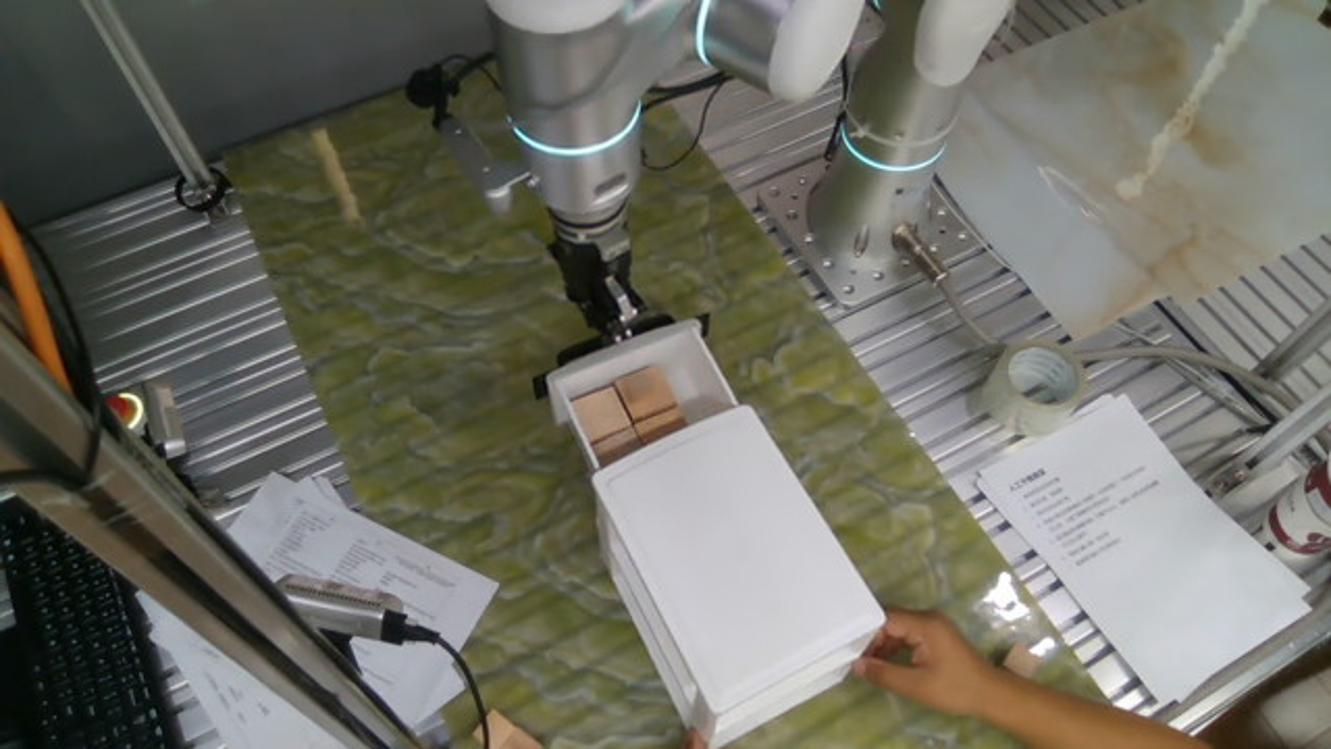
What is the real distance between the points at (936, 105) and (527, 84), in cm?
55.5
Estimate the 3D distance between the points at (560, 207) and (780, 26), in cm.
22.2
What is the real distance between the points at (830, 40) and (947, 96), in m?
0.43
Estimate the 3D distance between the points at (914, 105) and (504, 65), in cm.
53.9
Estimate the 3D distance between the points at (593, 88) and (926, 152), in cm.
57.5
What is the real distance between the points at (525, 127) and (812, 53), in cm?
20.9
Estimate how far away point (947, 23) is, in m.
0.92
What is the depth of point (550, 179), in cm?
73.2
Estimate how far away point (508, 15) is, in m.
0.60
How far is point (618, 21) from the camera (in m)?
0.62
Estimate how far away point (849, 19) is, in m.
0.66
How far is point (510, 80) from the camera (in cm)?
65.8
